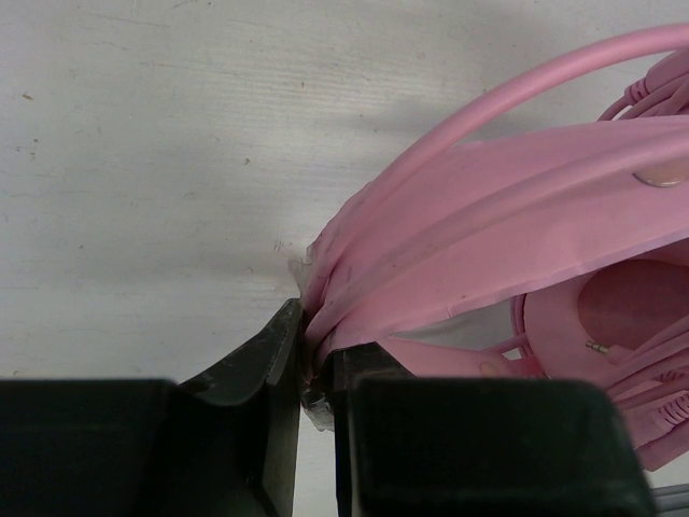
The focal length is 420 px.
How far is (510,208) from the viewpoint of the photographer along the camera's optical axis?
96 mm

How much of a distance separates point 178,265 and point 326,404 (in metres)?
0.127

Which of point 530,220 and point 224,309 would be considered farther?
point 224,309

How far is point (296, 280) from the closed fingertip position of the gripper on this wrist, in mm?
83

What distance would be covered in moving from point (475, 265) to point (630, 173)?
0.131 ft

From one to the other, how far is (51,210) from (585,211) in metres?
0.211

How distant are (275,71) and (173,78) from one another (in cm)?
4.6

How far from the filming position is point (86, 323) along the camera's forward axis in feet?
0.686

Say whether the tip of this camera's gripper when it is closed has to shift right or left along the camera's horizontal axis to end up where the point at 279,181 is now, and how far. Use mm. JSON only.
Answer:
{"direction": "left", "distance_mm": 24}

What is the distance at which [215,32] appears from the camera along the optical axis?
18.9 centimetres

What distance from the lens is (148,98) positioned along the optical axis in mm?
189

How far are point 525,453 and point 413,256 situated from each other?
72mm

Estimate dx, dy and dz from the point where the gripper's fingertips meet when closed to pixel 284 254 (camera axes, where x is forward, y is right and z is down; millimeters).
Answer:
(76, -22, -21)

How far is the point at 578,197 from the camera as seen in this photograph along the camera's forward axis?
0.094 metres

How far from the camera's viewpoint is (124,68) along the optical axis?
18.4 centimetres

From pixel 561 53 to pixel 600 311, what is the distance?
0.480 feet

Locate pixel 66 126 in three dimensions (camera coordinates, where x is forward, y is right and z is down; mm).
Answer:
(185, -119, -60)

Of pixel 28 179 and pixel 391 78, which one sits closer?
pixel 28 179

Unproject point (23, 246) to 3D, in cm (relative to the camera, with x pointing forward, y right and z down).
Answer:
(19.3, -14.5, -0.8)

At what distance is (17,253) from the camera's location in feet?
0.634

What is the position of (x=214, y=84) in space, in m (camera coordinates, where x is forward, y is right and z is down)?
(0.195, -0.056, -0.083)

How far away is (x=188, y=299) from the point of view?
219mm

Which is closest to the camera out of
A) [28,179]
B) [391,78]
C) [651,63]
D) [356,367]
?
[356,367]

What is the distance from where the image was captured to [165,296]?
21.5 centimetres

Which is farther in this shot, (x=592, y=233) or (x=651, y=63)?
(x=651, y=63)

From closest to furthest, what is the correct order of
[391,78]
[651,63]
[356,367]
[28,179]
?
1. [356,367]
2. [28,179]
3. [391,78]
4. [651,63]

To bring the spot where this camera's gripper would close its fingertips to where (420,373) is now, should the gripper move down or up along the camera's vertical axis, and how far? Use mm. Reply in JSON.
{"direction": "down", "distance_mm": 30}
